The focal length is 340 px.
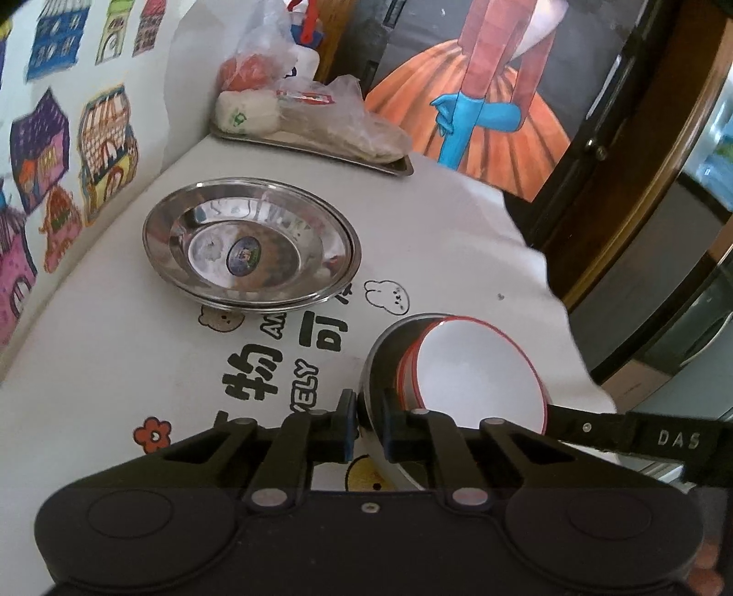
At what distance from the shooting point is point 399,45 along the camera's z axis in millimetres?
632

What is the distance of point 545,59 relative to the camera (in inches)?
24.72

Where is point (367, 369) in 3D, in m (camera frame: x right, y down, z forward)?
(-0.001, 0.025, 0.160)

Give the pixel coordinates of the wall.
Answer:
(69, 184)

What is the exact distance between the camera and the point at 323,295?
8.53 inches

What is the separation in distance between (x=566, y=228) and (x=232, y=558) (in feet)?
3.96

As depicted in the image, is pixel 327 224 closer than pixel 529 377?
No

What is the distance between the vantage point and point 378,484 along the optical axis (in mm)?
177

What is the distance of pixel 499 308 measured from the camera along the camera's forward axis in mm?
336

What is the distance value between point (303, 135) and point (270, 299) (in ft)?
1.05

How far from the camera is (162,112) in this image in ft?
0.82

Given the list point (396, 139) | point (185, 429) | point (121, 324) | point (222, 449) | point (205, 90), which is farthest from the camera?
point (396, 139)

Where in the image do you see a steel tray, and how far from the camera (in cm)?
(399,168), 47.4 cm

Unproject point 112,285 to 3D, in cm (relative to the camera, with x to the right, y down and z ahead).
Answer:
(-18.4, -2.2, 19.5)

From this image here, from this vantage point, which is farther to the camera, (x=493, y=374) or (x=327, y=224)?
(x=327, y=224)

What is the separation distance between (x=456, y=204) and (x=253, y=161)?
11.64 inches

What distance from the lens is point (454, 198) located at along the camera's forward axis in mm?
498

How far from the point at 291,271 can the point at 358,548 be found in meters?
0.23

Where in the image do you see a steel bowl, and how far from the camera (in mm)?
[390,339], 175 mm

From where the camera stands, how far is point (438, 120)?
78.7cm
